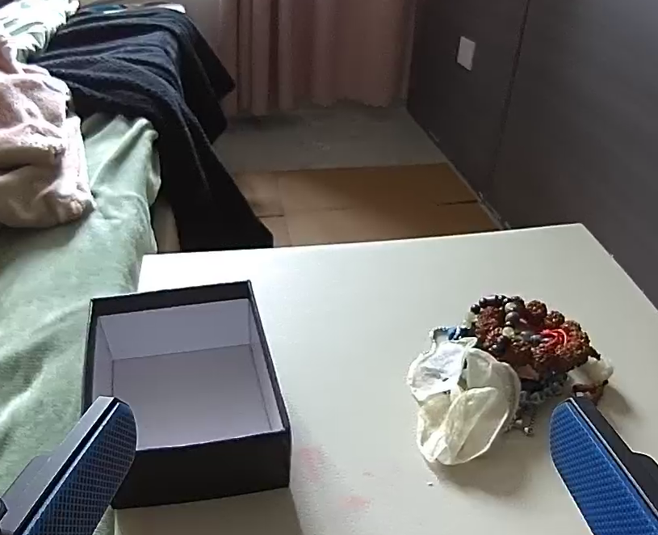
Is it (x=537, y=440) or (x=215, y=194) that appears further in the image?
(x=215, y=194)

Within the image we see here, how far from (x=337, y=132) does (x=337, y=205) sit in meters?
0.451

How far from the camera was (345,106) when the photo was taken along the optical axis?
1.801 meters

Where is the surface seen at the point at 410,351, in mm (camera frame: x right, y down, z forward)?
(58, 61, 350)

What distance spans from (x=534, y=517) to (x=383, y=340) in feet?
0.540

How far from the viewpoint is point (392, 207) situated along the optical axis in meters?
1.331

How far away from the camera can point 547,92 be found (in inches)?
39.57

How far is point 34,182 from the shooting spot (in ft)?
1.443

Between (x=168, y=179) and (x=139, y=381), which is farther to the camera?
(x=168, y=179)

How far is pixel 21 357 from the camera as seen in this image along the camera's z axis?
12.36 inches

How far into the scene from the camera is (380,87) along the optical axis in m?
1.720

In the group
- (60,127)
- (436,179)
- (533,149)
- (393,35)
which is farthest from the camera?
(393,35)

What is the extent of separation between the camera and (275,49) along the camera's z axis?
1.545m

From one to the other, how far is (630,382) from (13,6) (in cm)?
160.2

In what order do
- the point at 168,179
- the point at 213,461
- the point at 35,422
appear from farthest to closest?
the point at 168,179, the point at 35,422, the point at 213,461

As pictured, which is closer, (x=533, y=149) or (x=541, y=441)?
(x=541, y=441)

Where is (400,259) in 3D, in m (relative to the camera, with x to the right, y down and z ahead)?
(0.062, -0.007, 0.430)

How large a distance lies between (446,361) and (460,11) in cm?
133.6

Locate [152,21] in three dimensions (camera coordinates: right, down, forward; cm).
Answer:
(-43.0, -59.2, 104.6)

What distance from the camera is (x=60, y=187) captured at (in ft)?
1.482

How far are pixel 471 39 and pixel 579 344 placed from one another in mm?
1239

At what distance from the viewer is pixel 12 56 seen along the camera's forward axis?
1.763ft

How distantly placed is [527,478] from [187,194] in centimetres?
69.7
